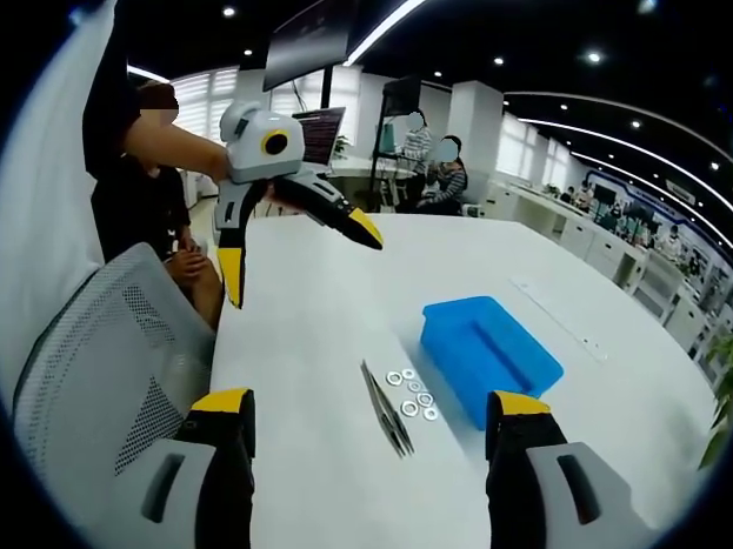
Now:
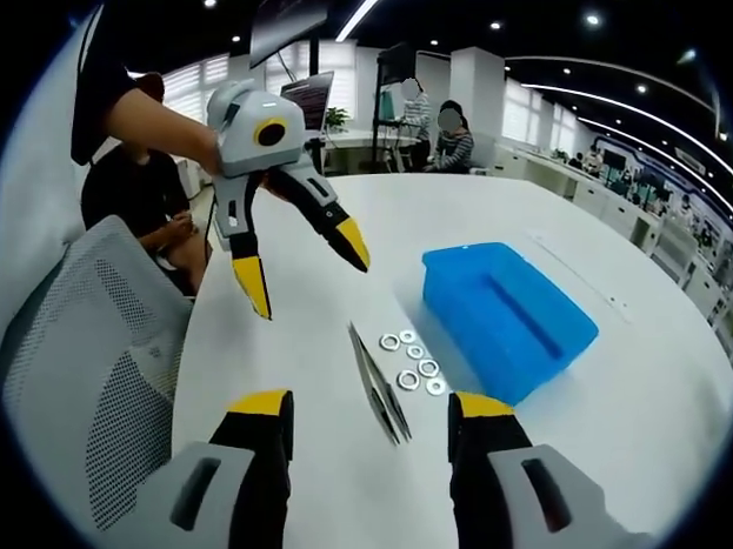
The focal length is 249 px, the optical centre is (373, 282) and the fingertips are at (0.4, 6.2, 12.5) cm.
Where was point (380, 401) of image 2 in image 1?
[389, 424]
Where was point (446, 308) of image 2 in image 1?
[440, 352]
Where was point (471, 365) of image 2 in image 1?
[458, 397]
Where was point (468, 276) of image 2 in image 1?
[459, 325]
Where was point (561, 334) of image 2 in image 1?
[533, 374]
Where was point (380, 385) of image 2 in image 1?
[389, 411]
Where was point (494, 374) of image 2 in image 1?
[476, 405]
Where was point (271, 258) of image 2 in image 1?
[275, 290]
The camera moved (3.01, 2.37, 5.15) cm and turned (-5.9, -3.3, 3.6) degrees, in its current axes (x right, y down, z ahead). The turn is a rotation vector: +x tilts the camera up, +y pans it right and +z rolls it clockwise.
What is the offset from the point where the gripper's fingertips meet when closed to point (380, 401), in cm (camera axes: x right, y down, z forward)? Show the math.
Same point in image 1: (389, 424)
Lens distortion: too large to triangulate
Depth by eye ~ 17.2 cm
Right of the camera ~ 0.6 cm
Down from the camera ~ 9.0 cm
From the fingertips = (right, down, depth) - fingertips = (0.6, 9.0, 17.2) - (0.4, 6.2, 12.5) = (0.2, 2.8, 4.7) cm
Between the fingers? no
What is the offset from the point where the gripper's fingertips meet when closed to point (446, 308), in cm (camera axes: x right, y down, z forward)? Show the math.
Same point in image 1: (440, 352)
Lens distortion: too large to triangulate
Depth by eye ~ 22.4 cm
Right of the camera ~ 6.8 cm
Down from the camera ~ 2.5 cm
From the fingertips = (right, down, depth) - fingertips = (6.8, 2.5, 22.4) - (0.4, 6.2, 12.5) = (6.4, -3.7, 9.9) cm
Between the fingers? no
